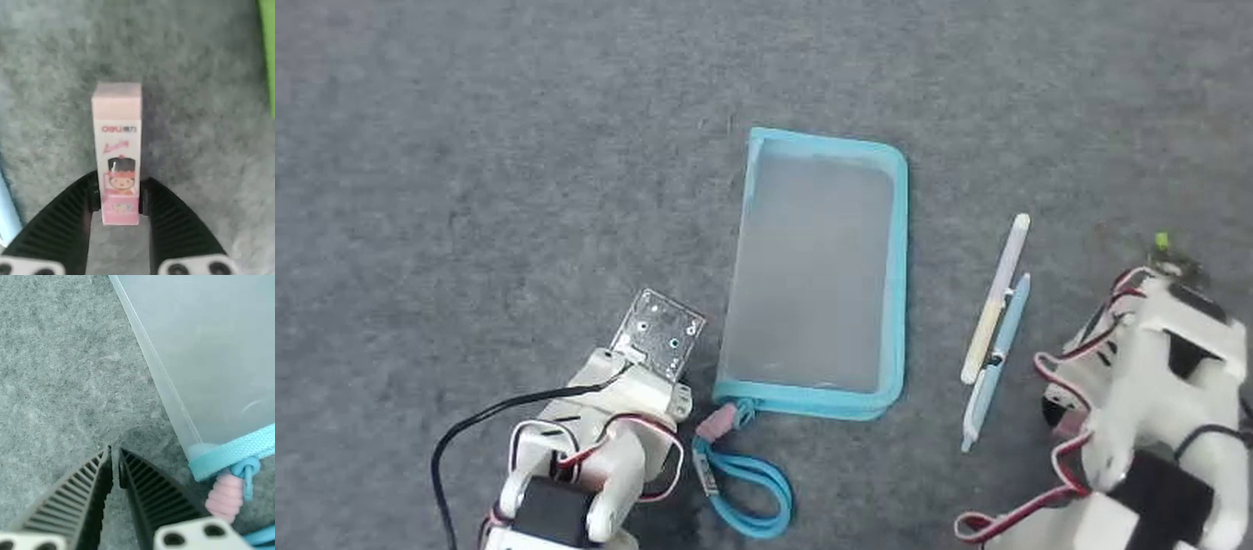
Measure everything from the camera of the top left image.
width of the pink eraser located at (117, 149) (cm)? 1.6 cm
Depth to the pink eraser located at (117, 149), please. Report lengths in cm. 9.4 cm
